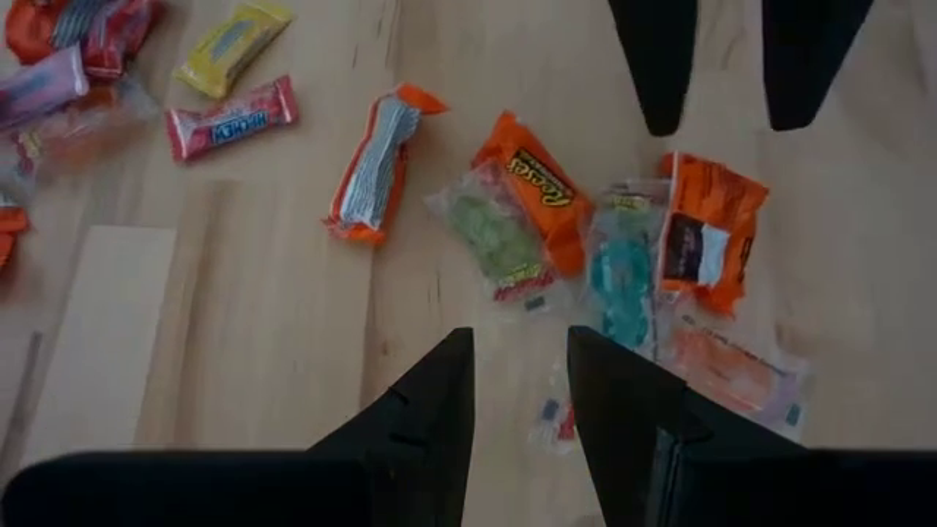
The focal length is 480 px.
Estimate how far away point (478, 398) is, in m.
0.204
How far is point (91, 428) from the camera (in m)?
0.198
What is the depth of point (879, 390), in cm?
20.8
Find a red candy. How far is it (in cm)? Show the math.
Position in the image: (261, 110)
Edges: (171, 137), (294, 101)
Apparent size = √((294 - 171)² + (137 - 101)²) = 128 px
True size ≈ 6.0 cm
Depth = focal length · true size / apparent size = 480 · 6.0 / 128 = 22.5 cm
